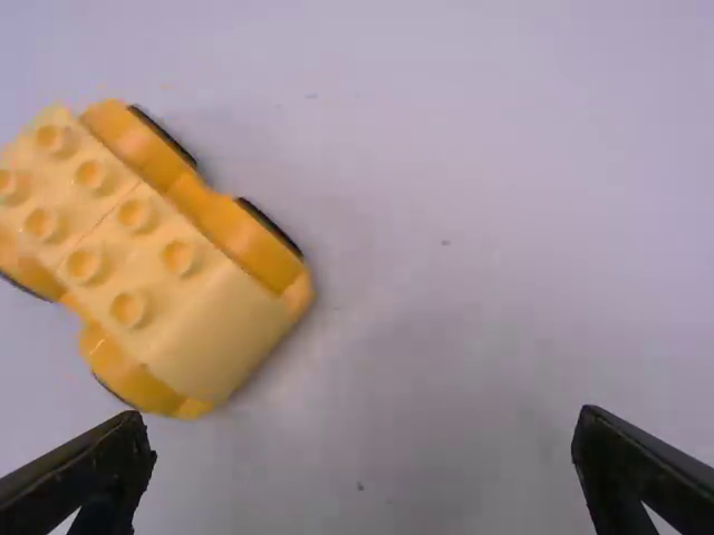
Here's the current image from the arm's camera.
- To have my jaws aim straight at the yellow car, which way in my camera view: up or down?
= up
- In image terms, is the yellow car left of the end effector?
= yes
